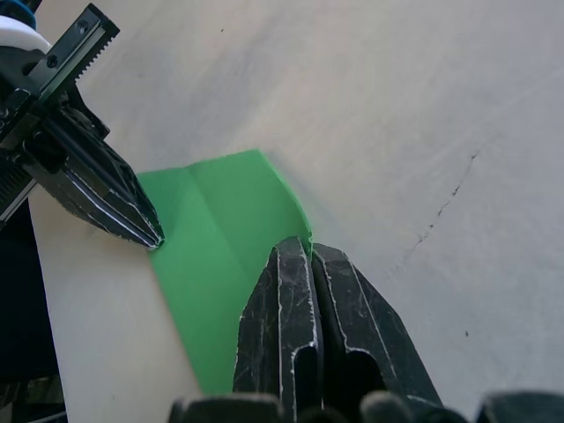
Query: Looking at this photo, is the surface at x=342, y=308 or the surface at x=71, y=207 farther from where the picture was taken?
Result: The surface at x=71, y=207.
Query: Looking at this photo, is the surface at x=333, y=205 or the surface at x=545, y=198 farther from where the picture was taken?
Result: The surface at x=333, y=205.
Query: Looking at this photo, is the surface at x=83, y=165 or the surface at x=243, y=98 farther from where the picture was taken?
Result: The surface at x=243, y=98.
